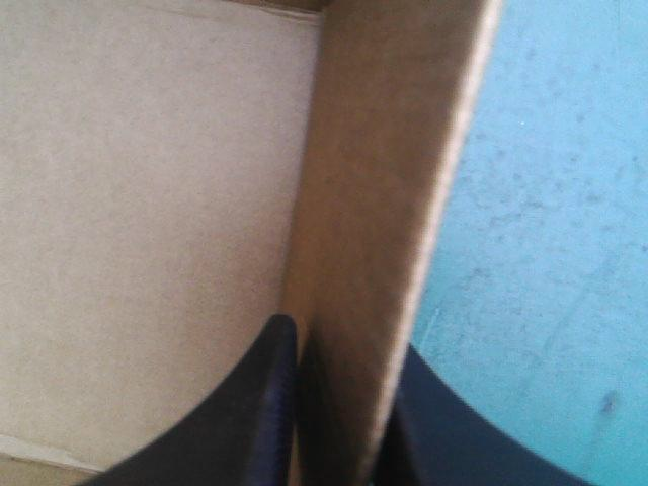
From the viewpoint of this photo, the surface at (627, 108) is 18.0 centimeters away.
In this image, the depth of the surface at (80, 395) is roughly 18.6 centimeters.
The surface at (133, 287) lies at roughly 18.5 centimeters from the camera.
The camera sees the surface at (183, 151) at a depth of 18.2 centimeters.
